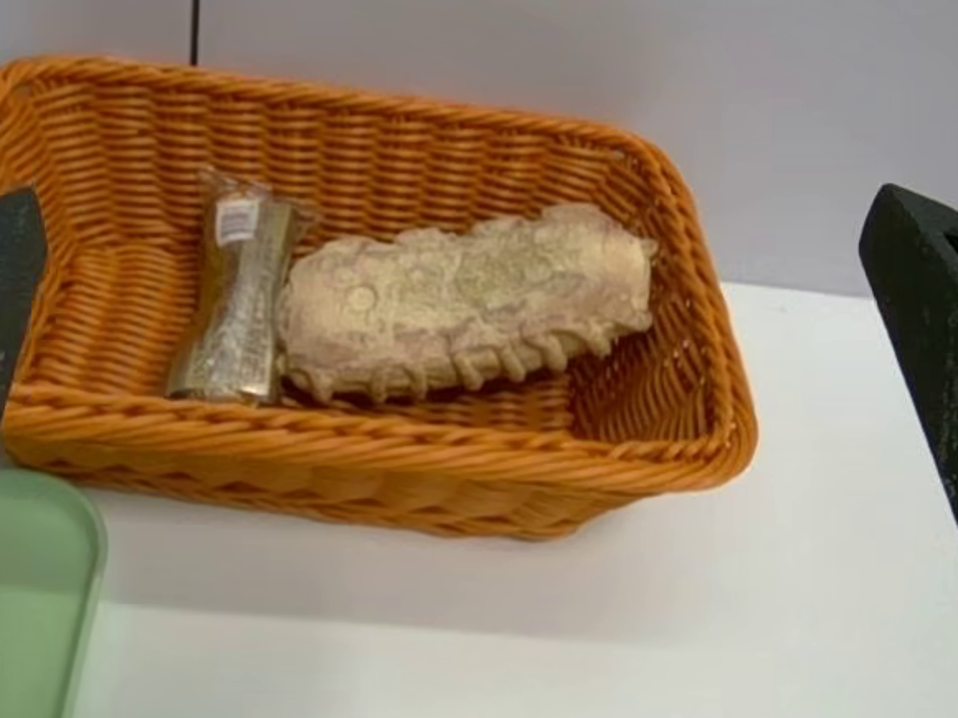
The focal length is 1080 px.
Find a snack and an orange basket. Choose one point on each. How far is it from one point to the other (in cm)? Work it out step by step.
Snack: at (425, 312), depth: about 41.7 cm
Orange basket: at (514, 461), depth: about 33.0 cm
Offset across the image: about 4.8 cm
Depth offset = 41.7 - 33.0 = 8.7 cm
Total distance = sqrt(offset across the image^2 + depth offset^2) = sqrt(4.8^2 + 8.7^2) = 9.9 cm
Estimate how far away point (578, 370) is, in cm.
46.1
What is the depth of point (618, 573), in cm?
41.2
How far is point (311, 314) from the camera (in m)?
0.421
